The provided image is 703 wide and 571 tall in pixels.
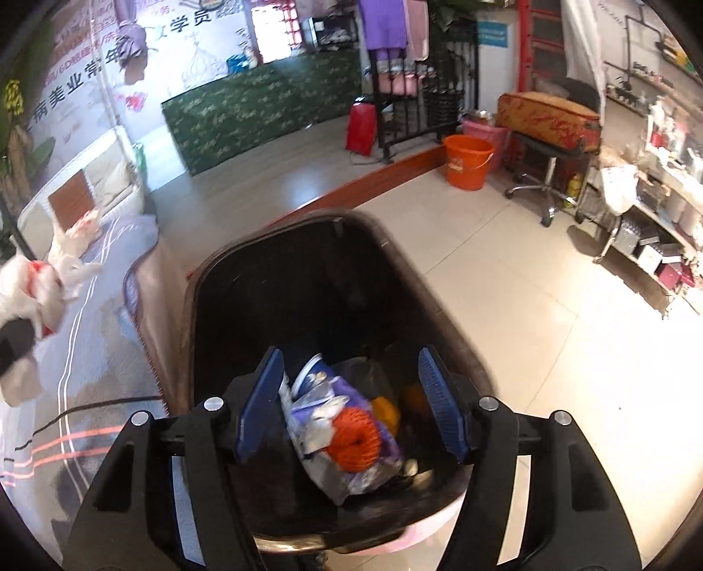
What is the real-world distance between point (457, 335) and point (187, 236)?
4.613 ft

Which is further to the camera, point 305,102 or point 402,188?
point 305,102

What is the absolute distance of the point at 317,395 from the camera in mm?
338

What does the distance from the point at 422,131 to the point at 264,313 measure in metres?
1.527

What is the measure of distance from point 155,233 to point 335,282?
28.7cm

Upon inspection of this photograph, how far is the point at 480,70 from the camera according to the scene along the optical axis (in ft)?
4.325

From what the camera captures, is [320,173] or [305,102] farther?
[305,102]

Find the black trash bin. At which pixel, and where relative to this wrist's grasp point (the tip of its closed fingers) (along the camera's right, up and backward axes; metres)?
[273, 281], offset (-0.096, 0.042, -0.181)

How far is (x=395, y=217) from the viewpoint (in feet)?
4.070

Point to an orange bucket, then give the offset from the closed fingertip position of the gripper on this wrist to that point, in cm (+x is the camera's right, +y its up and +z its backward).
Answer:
(468, 160), offset (59.2, 68.8, -107.9)

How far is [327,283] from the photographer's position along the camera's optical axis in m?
0.331

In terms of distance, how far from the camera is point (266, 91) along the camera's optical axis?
174.6cm

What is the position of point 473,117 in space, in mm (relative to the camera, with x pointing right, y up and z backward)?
(750, 1057, -1336)

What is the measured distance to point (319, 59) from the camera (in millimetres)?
1795

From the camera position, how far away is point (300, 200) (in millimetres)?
1217

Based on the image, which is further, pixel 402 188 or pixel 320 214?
pixel 402 188

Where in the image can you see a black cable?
(102, 403)

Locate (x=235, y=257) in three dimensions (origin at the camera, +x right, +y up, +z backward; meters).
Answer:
(-0.128, 0.031, -0.273)

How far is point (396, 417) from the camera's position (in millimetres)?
354

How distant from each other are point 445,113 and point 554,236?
3.560 ft
